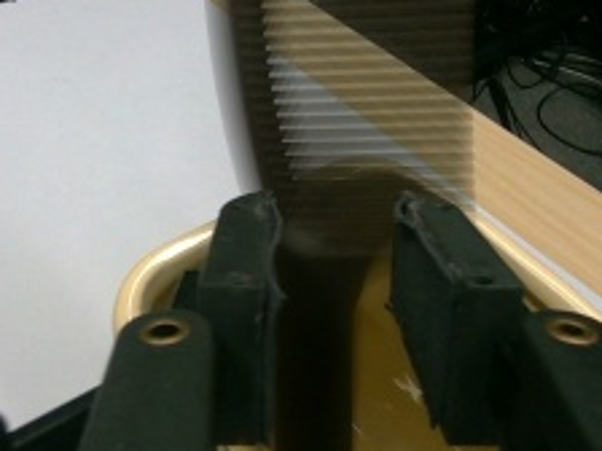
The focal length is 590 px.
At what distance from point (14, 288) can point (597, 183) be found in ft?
4.57

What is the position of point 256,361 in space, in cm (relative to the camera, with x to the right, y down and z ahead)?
(-0.6, 1.7, 7.4)

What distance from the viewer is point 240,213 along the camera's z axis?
0.10 m

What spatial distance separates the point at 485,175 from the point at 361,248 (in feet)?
0.88

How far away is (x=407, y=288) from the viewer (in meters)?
0.09

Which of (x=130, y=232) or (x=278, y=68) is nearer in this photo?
(x=278, y=68)

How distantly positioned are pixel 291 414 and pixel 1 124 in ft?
0.87

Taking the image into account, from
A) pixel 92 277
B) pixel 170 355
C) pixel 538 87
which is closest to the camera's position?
pixel 170 355

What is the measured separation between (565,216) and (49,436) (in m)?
0.32

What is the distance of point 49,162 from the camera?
285 mm

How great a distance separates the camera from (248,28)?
0.10 meters

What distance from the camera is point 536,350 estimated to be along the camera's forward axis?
0.213 feet

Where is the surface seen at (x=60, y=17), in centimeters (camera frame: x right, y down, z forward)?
(-15.9, -13.8, 37.7)

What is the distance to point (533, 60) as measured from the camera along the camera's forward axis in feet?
5.62

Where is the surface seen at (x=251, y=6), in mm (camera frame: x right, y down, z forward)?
(-8, -36, 95)

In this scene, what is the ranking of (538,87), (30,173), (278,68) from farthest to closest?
(538,87) > (30,173) > (278,68)

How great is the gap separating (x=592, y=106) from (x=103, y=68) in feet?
5.13

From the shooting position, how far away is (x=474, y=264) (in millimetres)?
78

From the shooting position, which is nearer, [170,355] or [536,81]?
[170,355]

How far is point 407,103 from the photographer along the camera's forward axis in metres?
0.10

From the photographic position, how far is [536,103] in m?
1.57

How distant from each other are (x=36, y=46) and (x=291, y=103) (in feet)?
1.03

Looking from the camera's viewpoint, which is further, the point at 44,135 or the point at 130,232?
the point at 44,135
